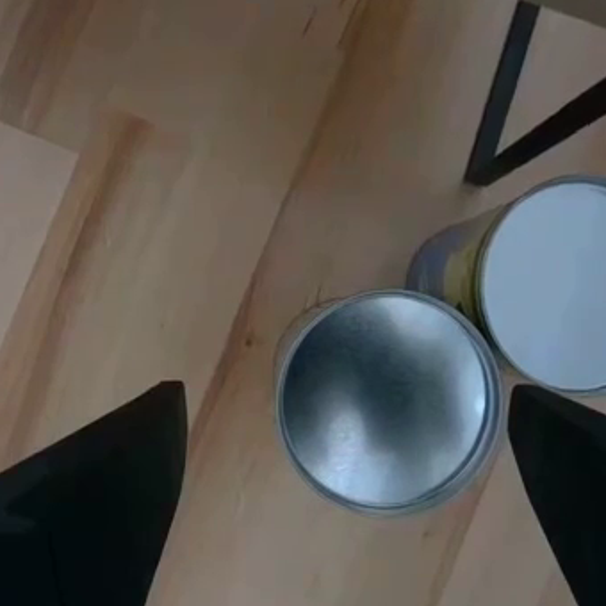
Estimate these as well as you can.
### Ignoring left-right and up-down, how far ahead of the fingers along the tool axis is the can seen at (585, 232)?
79 millimetres

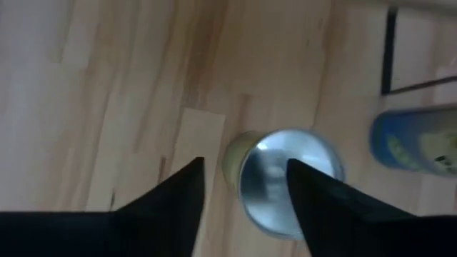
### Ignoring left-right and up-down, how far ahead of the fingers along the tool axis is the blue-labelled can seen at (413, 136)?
89 millimetres

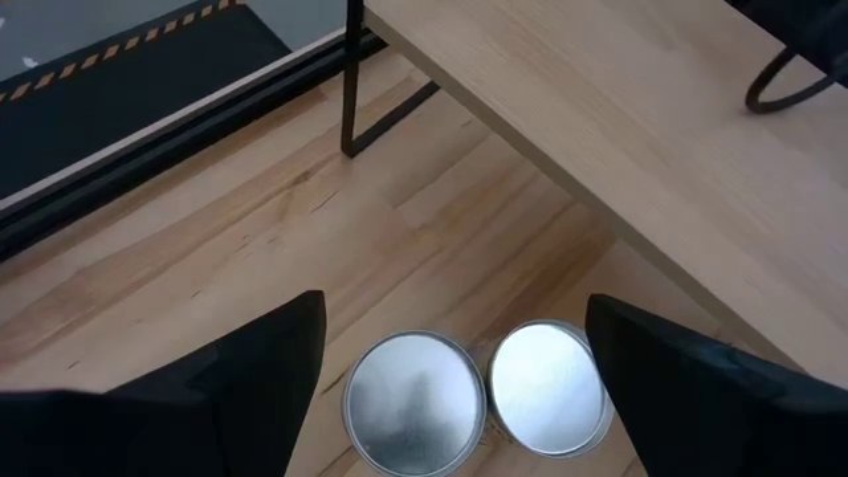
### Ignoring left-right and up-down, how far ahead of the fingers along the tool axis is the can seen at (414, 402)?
70 millimetres

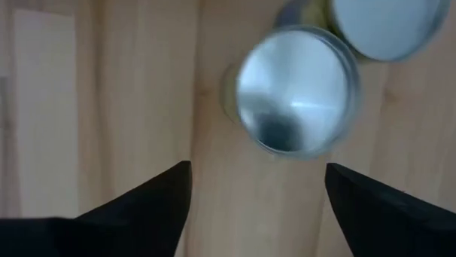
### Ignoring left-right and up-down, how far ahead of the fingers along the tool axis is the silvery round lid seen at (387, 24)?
46 millimetres

